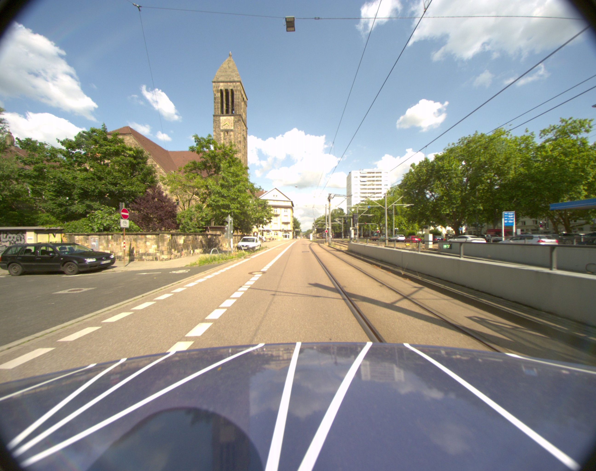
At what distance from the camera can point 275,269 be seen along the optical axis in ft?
34.6

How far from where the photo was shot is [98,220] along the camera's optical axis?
13.6 m

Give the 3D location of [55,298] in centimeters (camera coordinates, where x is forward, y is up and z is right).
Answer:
(637, -185, -740)

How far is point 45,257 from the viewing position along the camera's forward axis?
998cm

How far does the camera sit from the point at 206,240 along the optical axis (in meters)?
19.0

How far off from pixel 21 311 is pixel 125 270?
6.26m

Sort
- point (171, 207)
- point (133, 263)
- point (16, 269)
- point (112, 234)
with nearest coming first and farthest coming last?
1. point (16, 269)
2. point (133, 263)
3. point (112, 234)
4. point (171, 207)

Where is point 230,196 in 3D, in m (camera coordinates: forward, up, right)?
(15.12, 3.01, -4.95)

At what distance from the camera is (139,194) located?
18.6m

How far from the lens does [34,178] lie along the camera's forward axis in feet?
54.2

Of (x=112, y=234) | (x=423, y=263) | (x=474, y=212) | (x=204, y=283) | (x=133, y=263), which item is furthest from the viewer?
(x=474, y=212)

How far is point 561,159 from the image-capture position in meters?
33.9

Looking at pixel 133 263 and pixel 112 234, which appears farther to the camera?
pixel 112 234

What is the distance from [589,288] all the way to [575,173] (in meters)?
51.1

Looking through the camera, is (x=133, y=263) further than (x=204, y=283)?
Yes

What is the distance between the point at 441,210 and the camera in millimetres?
42410

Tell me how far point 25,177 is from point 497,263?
114 feet

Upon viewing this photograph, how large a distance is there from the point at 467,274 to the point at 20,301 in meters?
12.3

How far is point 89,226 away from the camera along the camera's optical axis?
46.0 feet

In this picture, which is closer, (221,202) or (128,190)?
(221,202)

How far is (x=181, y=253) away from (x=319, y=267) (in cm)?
1051

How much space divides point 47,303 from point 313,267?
928 centimetres

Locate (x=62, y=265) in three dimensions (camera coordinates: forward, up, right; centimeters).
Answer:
(954, -128, -1081)
